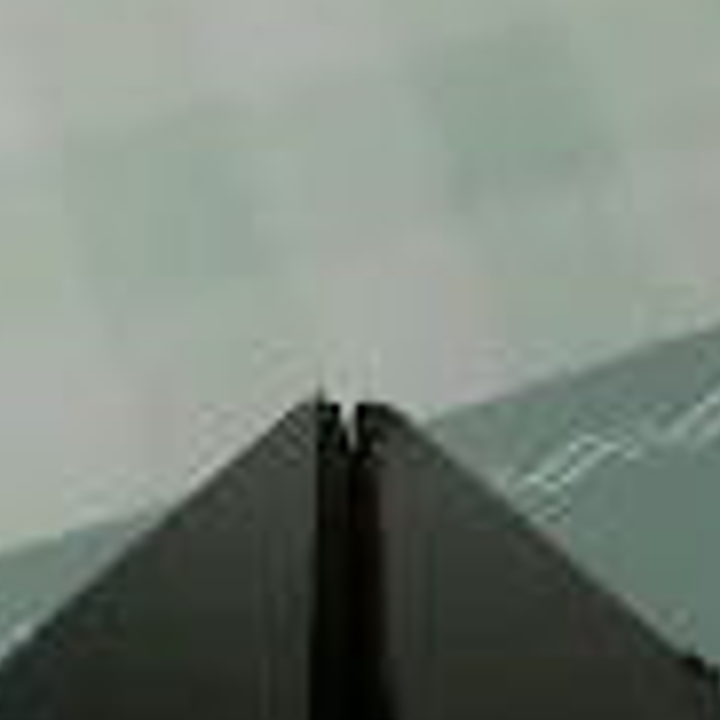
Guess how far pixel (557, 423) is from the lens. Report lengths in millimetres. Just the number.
411
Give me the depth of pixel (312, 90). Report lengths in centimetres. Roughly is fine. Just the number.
40
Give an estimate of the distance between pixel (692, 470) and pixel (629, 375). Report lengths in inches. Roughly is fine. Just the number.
1
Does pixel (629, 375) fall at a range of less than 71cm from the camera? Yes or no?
Yes.
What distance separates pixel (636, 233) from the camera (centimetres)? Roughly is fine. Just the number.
42
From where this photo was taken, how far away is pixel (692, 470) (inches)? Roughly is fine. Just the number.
17
